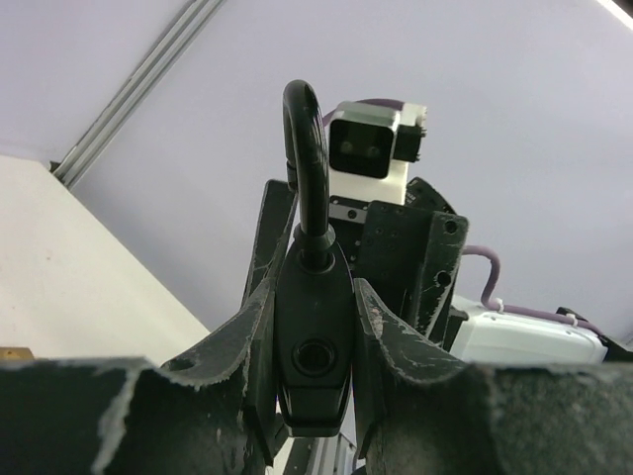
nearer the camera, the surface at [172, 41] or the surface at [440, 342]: the surface at [440, 342]
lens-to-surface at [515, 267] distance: 72.0cm
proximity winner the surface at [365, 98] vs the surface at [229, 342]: the surface at [229, 342]
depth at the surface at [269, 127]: 75.8cm
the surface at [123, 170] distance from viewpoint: 79.6cm
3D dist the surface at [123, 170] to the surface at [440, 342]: 77.1cm
